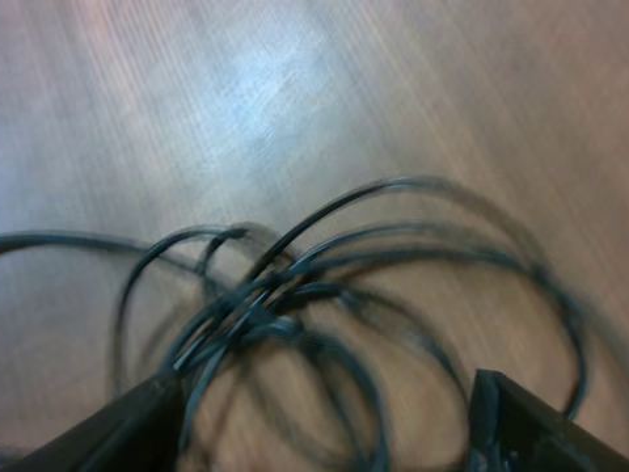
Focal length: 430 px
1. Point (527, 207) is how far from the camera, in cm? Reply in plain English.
The range from the camera to point (527, 207) is 18.3 cm.
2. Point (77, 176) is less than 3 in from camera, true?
no
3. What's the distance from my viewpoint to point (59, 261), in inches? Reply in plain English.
The distance between the lens and point (59, 261) is 6.6 in.
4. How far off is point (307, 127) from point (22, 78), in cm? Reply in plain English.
The Euclidean distance from point (22, 78) to point (307, 127) measures 12.4 cm.
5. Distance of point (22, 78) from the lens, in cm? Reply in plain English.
From where the picture was taken, point (22, 78) is about 18.6 cm away.
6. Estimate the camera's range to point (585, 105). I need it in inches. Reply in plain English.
In camera coordinates, point (585, 105) has a depth of 7.8 in.
